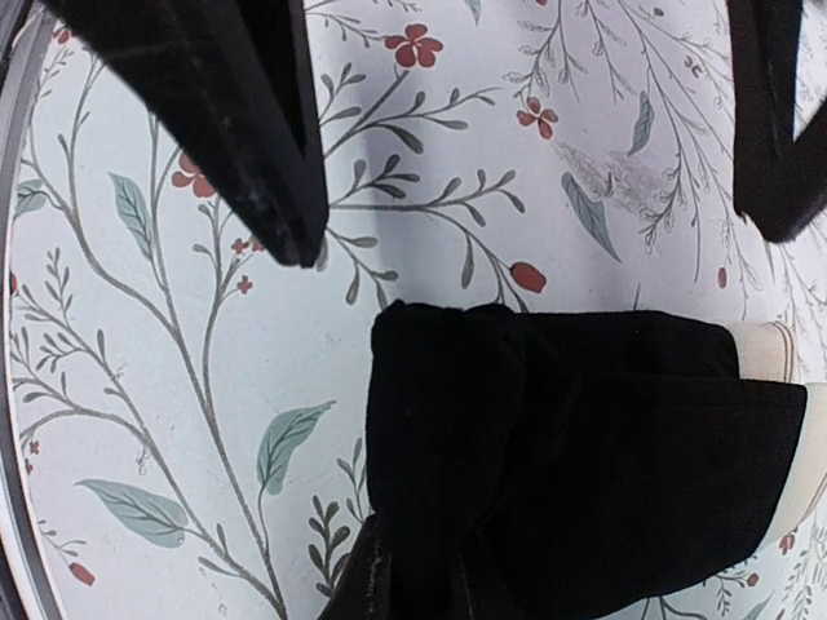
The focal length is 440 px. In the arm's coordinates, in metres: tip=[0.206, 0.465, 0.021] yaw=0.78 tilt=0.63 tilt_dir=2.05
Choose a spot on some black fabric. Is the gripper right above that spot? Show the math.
Black fabric: at (575, 465)
Going straight down, the gripper lands at: (411, 516)
Offset right in the picture ~ 0.040 m
Offset up in the picture ~ 0.013 m
Picture right, in the arm's axes = (cos(yaw), sin(yaw)) = (cos(0.78), sin(0.78)) = (0.711, 0.703)
Picture up, in the arm's axes = (-sin(yaw), cos(yaw)) = (-0.703, 0.711)
Move = offset right * picture right + offset up * picture up = 0.040 * (0.711, 0.703) + 0.013 * (-0.703, 0.711) = (0.019, 0.037) m
Goal = tip + move = (0.206, 0.465) + (0.019, 0.037) = (0.225, 0.502) m
Distance to move = sqrt(0.019**2 + 0.037**2) = 0.042 m
Lined up (within 0.02 m)? 0.042 >= 0.02, so no
